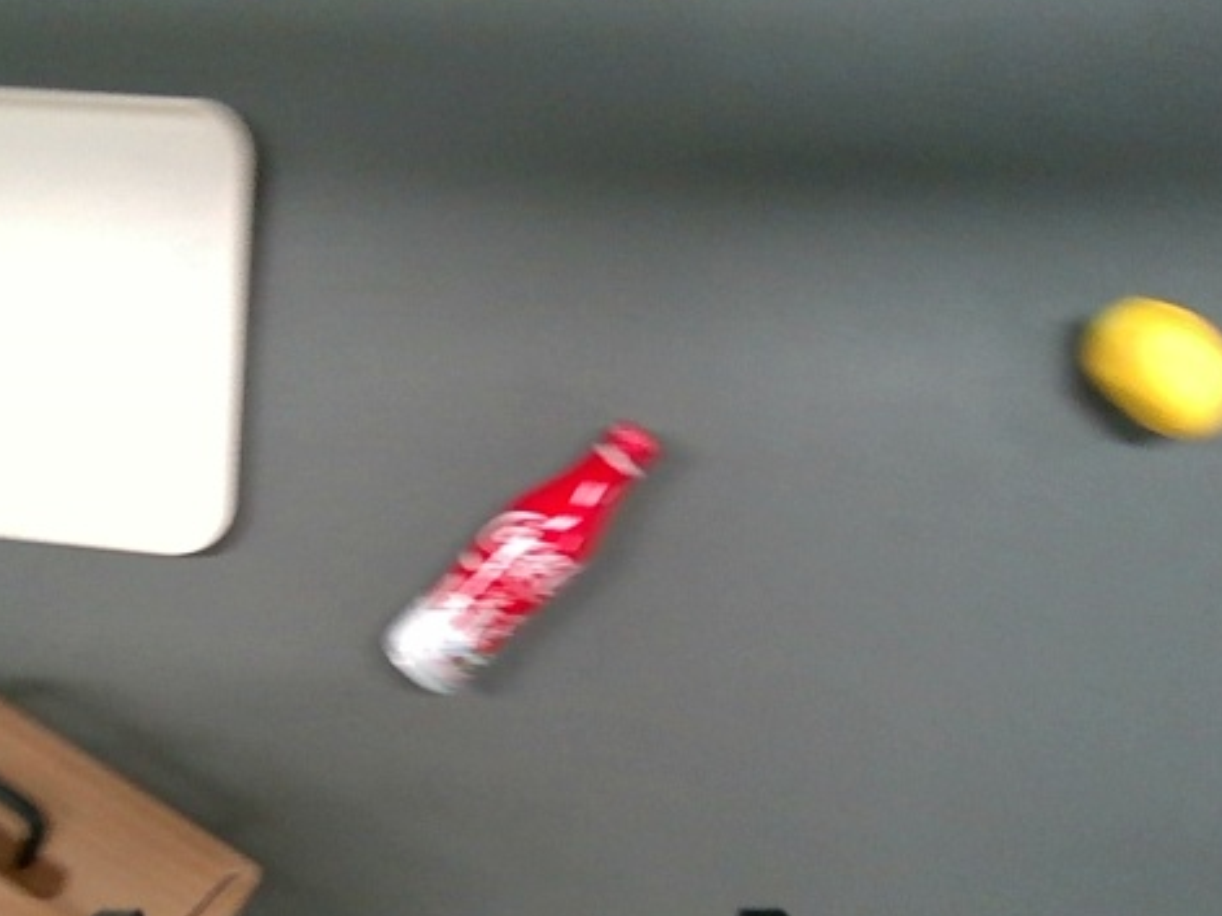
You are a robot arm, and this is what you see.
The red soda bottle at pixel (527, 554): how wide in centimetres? 5.8 cm
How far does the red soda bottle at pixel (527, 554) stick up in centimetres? I'd say 4.3 cm.
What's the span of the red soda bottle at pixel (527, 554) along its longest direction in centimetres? I'd say 20.2 cm.
